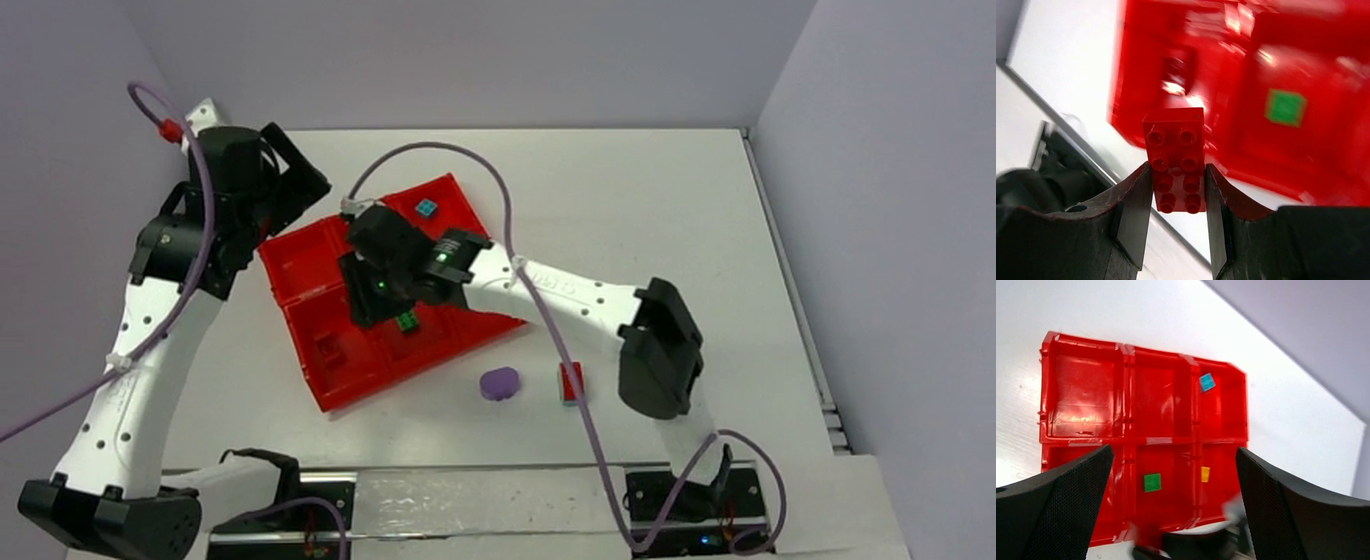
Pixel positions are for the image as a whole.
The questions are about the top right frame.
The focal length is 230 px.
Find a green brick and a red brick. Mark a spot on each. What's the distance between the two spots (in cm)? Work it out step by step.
Green brick: pixel (1285, 107), depth ≈ 24.3 cm
Red brick: pixel (1174, 158), depth ≈ 12.9 cm
Gap in the image plane ≈ 12.1 cm
Depth gap = 24.3 - 12.9 = 11.4 cm
Distance = √(gap in the image plane² + depth gap²) = √(12.1² + 11.4²) = 16.6 cm
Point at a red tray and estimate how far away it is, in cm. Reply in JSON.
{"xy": [1335, 151], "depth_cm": 21.3}
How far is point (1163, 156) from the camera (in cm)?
12.8
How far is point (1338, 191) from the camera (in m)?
0.19
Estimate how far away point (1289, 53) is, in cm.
24.6
